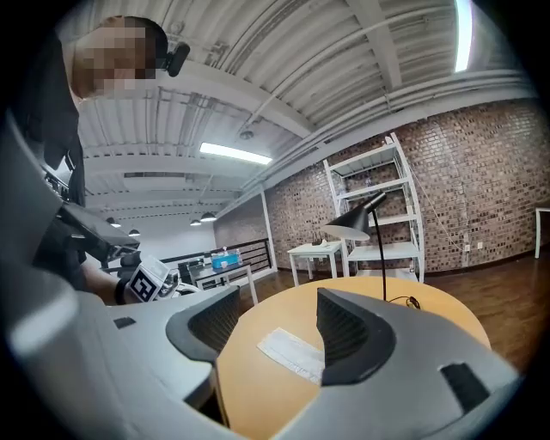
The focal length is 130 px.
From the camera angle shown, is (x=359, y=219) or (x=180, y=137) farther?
(x=180, y=137)

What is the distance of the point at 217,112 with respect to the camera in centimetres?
140.5

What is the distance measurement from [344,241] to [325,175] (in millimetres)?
1382

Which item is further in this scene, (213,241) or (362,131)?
(213,241)

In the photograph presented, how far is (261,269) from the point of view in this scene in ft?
11.135

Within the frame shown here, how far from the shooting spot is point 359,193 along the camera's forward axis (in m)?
1.394

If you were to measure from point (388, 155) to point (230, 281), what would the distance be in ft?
12.387

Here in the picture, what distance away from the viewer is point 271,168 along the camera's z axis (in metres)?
2.703

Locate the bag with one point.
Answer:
[291, 353]

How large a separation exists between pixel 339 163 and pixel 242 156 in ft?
4.526

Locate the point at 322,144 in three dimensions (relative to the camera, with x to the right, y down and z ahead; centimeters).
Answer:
(91.2, -153.4, 225.6)

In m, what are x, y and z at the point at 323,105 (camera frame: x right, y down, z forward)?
(0.757, -1.888, 1.594)

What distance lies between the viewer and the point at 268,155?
2.840 meters

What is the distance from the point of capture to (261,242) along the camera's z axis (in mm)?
3604

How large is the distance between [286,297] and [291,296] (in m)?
0.032

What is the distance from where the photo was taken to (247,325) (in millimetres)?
501

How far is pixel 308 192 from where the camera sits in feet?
8.639

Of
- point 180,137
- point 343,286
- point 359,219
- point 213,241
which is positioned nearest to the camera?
point 359,219
